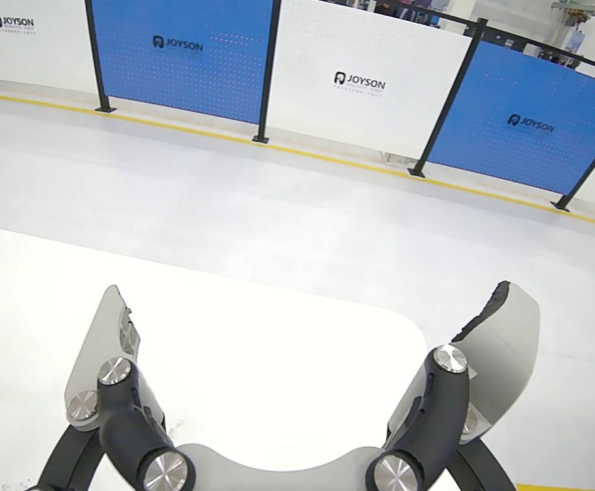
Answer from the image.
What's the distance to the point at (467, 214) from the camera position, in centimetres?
about 230.8 centimetres
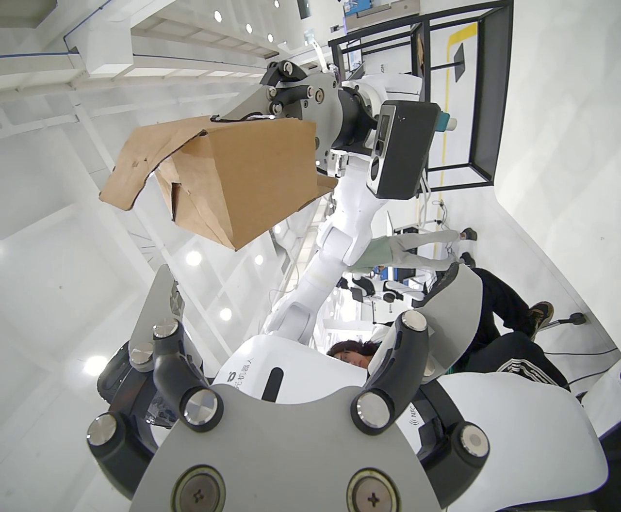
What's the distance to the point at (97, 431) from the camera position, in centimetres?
about 6.1 centimetres
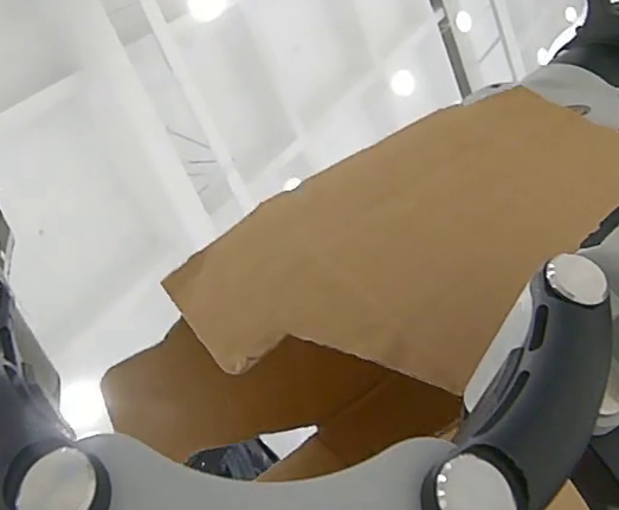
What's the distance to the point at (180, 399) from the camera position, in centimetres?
about 16.7 centimetres
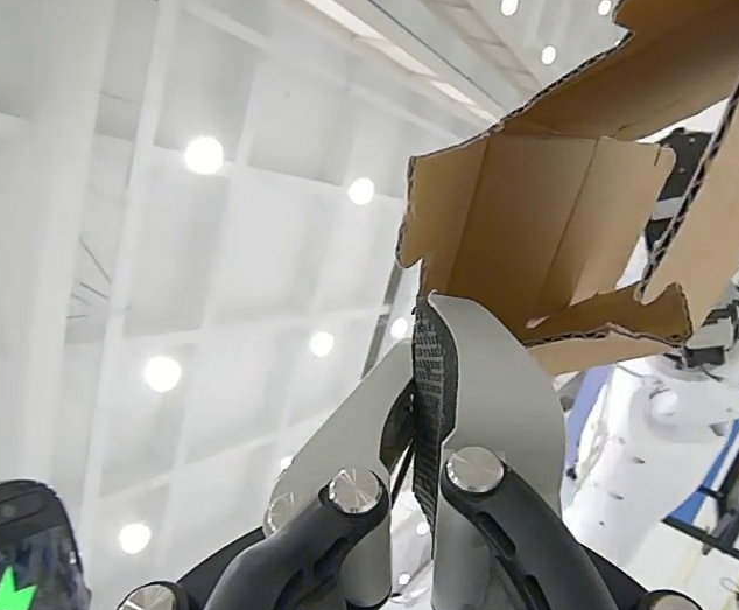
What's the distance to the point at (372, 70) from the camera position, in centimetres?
about 466.5 centimetres
